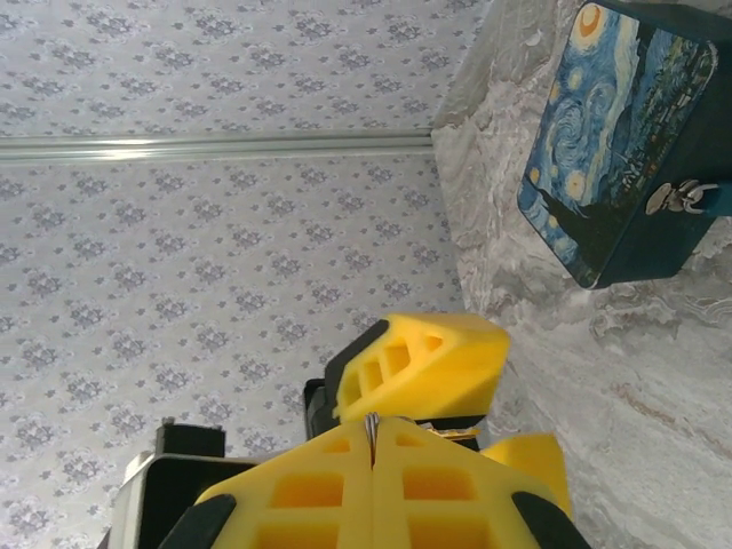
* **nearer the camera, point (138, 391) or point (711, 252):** point (711, 252)
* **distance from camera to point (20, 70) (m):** 0.619
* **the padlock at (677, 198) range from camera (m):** 0.282
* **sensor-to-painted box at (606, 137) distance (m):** 0.301
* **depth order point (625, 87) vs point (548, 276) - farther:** point (548, 276)
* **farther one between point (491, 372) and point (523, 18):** point (523, 18)
